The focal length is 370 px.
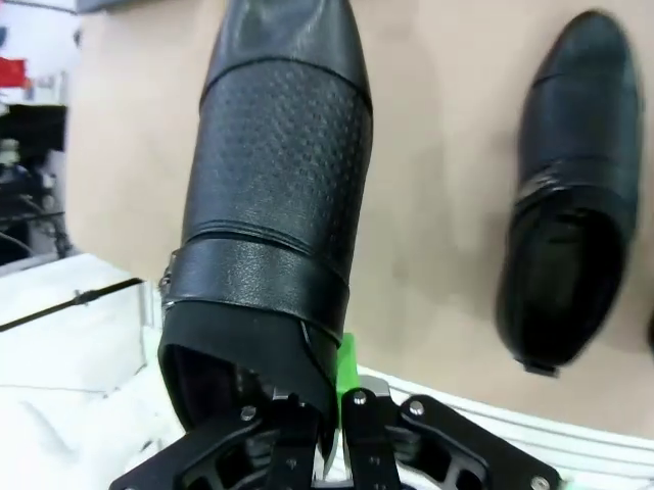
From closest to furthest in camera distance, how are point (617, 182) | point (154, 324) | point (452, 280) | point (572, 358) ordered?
1. point (617, 182)
2. point (572, 358)
3. point (452, 280)
4. point (154, 324)

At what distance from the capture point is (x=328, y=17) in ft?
0.401

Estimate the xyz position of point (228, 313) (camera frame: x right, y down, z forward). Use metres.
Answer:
(-0.026, 0.017, 0.095)

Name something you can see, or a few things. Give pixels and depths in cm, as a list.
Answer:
- held shoe [281, 185]: 10.7 cm

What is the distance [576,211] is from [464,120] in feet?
0.424

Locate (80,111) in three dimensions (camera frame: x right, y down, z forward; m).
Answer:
(-0.391, -0.223, 0.470)

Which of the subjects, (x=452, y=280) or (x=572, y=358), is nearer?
(x=572, y=358)

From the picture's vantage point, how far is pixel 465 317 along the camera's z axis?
301mm

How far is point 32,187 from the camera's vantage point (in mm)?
2021

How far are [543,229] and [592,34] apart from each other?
16.1cm

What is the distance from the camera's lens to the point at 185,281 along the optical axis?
10.2 cm

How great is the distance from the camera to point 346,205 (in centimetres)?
12.1

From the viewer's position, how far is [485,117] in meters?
0.261

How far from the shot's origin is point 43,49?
1897 millimetres

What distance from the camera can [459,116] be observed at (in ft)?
0.884

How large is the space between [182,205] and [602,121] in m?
0.412

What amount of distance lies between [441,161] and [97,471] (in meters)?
0.584

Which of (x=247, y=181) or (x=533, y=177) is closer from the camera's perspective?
(x=247, y=181)
